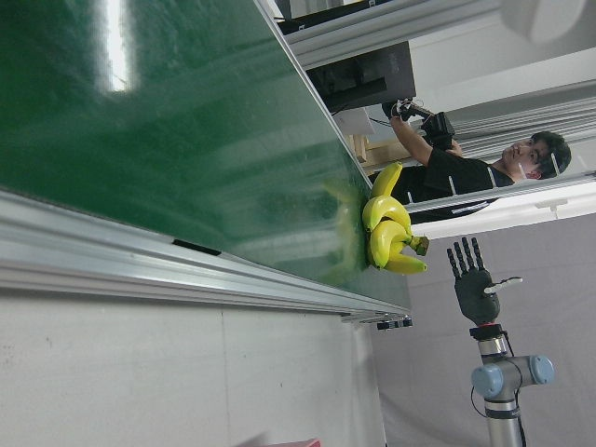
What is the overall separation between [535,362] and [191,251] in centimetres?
117.1

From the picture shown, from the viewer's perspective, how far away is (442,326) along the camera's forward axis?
1.606 m

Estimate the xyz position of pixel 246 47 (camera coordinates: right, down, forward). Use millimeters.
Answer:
(-44, -145, 354)

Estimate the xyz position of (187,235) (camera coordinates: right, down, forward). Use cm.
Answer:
(-5.7, 0.6, 21.8)

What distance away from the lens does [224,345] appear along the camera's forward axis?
62.8 cm

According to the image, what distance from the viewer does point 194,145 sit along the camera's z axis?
0.787ft

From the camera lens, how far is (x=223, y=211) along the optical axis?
26.1cm

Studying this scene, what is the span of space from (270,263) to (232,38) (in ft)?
0.569

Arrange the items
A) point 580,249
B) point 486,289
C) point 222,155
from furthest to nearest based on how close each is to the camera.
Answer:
1. point 580,249
2. point 486,289
3. point 222,155

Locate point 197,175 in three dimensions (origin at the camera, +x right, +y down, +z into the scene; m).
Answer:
(-0.056, -0.027, 0.239)

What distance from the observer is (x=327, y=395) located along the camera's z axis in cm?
103.9

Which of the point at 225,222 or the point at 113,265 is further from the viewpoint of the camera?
the point at 225,222

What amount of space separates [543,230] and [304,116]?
136.5 cm

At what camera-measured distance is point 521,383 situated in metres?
1.098

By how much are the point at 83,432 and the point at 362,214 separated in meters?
0.611

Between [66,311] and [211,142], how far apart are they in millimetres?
228

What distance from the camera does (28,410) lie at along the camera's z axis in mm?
328

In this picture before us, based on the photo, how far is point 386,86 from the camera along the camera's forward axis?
4.360 feet

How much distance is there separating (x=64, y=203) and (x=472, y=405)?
5.489 ft

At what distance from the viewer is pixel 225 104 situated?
0.293m

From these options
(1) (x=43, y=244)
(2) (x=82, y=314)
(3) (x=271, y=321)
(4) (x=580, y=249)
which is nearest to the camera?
(1) (x=43, y=244)

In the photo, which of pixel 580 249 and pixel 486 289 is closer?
pixel 486 289
